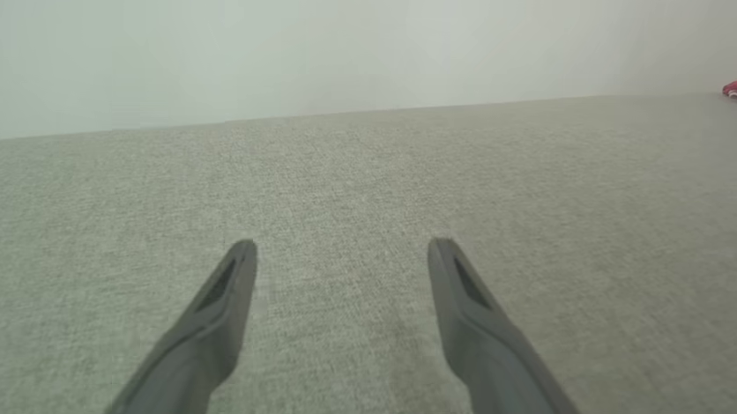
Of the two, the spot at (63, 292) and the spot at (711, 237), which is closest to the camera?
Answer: the spot at (63, 292)
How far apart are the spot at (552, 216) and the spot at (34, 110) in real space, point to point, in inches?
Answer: 17.3 in
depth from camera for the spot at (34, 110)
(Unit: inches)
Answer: 14.5 in
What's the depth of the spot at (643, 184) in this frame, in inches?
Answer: 8.2 in
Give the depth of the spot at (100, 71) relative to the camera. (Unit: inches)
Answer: 14.8 in
